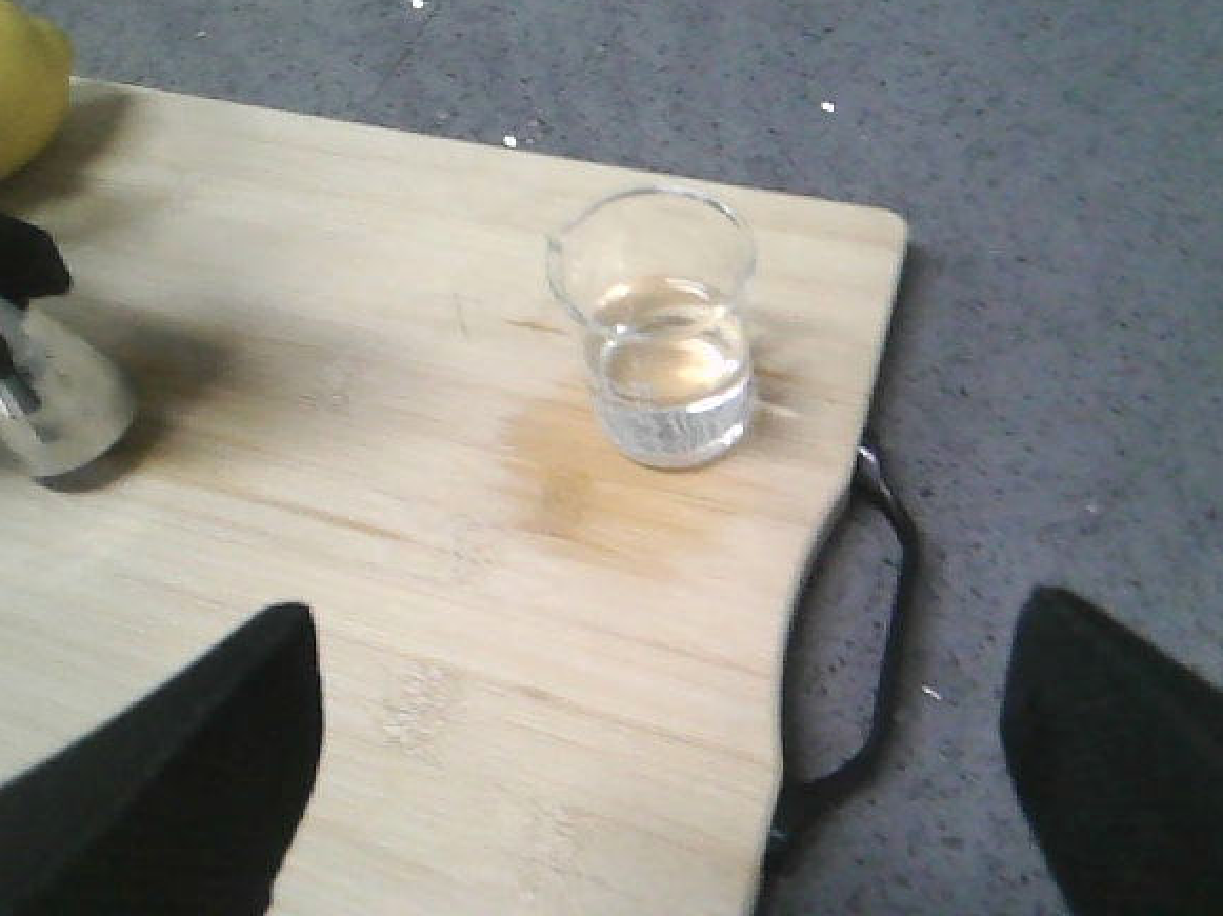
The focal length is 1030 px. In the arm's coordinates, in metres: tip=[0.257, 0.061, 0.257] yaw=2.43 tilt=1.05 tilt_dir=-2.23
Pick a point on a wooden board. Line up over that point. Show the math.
Wooden board: pixel (550, 615)
Where the gripper would land: below the image
Gap right in the image ≈ -0.043 m
Gap up in the image ≈ 0.068 m
Image right, in the arm's axes = (cos(yaw), sin(yaw)) = (cos(2.43), sin(2.43)) = (-0.757, 0.653)
Image up, in the arm's axes = (-sin(yaw), cos(yaw)) = (-0.653, -0.757)
Move = gap right × image right + gap up × image up = -0.043 × (-0.757, 0.653) + 0.068 × (-0.653, -0.757) = (-0.012, -0.080) m
Target = tip + move = (0.257, 0.061) + (-0.012, -0.080) = (0.245, -0.019) m
Distance to move = √((-0.012)² + (-0.080)²) = 0.081 m
Lined up already (within 0.02 m)? 0.081 ≥ 0.02, so no
